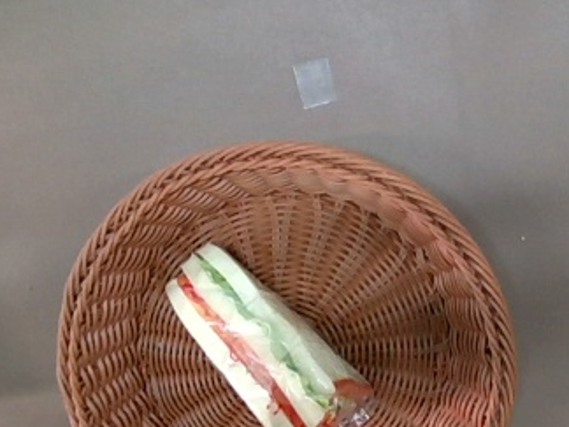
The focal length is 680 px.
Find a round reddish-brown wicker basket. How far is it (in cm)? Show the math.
Position in the image: (339, 232)
Edges: (58, 358), (513, 358)
Apparent span = 513 − 58 = 455 px
True span ≈ 29.4 cm
Distance = focal length × true span / apparent span = 680 × 29.4 / 455 = 43.9 cm
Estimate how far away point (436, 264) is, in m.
0.450
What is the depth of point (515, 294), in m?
0.478
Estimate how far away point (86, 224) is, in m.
0.487
